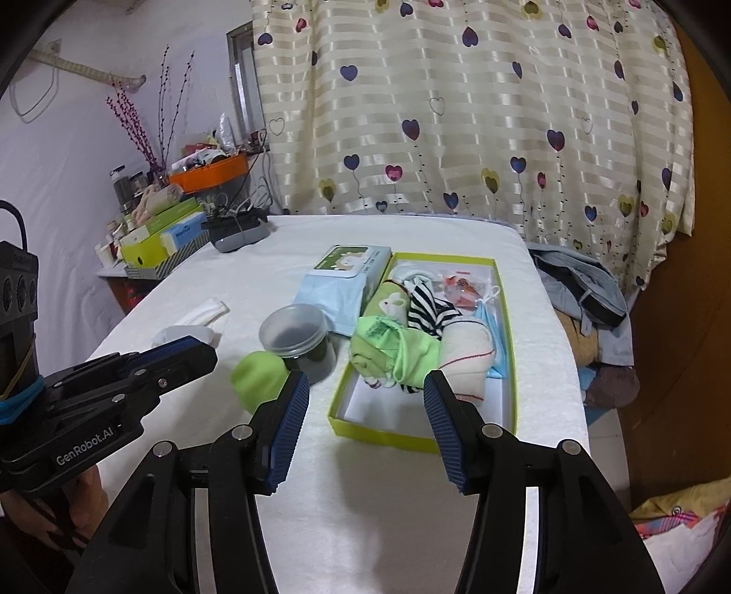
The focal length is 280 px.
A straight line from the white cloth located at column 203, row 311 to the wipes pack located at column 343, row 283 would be 9.2 inches long.
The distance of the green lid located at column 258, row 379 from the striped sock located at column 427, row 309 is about 7.0 inches.
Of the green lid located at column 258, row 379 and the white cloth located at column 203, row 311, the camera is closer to the green lid.
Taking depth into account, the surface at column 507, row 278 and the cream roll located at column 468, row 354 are 9.4 inches apart.
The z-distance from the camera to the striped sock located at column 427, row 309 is 11.2 inches.
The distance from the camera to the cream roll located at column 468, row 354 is 8.4 inches.
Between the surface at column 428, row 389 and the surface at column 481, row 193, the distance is 29.9 inches.
